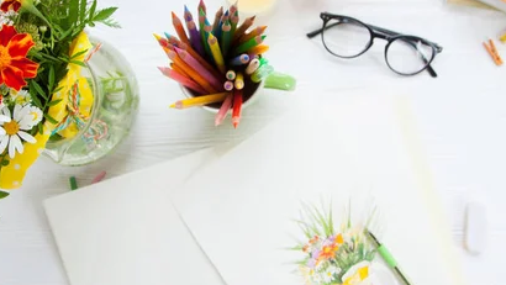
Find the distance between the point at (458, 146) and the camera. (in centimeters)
~89.0 cm
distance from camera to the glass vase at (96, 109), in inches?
~31.4 in
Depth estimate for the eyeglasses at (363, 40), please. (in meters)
~0.893 m
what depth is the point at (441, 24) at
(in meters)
~0.898 m
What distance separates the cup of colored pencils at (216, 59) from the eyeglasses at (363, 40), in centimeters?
~18.7 cm
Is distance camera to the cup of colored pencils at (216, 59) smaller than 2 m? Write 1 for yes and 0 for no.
1
